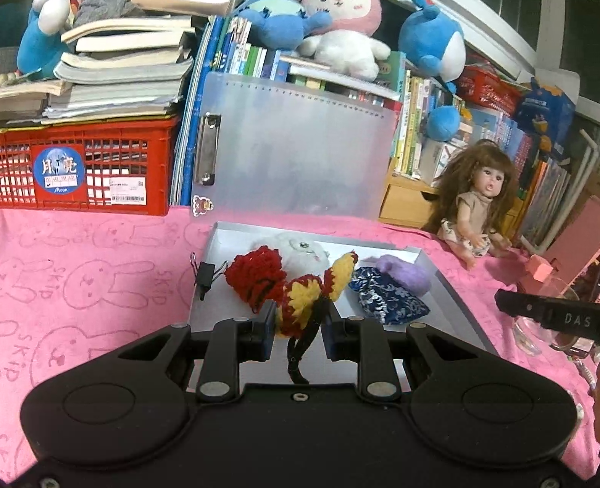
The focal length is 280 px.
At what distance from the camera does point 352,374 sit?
0.232 m

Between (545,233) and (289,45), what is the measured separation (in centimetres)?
91.4

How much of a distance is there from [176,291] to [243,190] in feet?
0.643

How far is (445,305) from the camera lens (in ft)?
1.089

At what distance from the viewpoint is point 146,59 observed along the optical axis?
26.9 centimetres

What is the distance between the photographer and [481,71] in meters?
0.488

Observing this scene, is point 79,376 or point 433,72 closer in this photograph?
point 79,376

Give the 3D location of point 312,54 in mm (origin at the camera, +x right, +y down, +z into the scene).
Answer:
(23, -351, 443)

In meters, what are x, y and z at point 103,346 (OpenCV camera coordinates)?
(-0.167, 0.089, 0.188)

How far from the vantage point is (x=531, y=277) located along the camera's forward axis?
39.9 centimetres

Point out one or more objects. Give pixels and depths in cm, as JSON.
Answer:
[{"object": "clipboard", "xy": [294, 150], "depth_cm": 41.9}, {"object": "red crate", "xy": [84, 165], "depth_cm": 31.5}, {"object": "black binder clip", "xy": [208, 274], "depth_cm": 25.5}, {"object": "blue patterned pouch", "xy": [385, 299], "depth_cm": 28.4}, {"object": "white fluffy toy", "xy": [305, 251], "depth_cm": 31.8}, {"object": "white tray", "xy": [217, 302], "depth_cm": 26.0}]

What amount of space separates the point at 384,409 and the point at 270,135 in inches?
15.70

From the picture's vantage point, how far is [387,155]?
0.463m

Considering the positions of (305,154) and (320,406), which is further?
(305,154)

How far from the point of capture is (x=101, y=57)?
246mm

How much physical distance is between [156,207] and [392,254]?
1.163 feet

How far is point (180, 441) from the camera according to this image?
4.2 centimetres

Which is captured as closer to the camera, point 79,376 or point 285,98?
point 79,376
